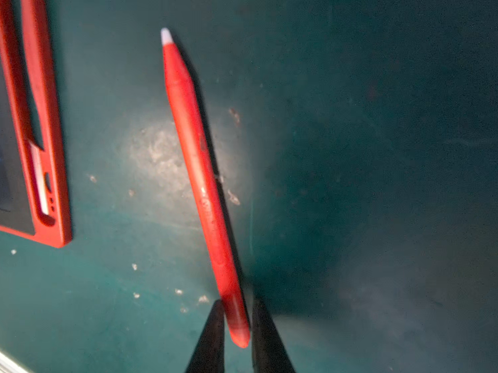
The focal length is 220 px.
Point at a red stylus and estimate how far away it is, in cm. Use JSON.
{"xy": [181, 90], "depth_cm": 6.6}
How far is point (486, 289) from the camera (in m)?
0.072
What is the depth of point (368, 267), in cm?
7.8
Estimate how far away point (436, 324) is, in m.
0.080
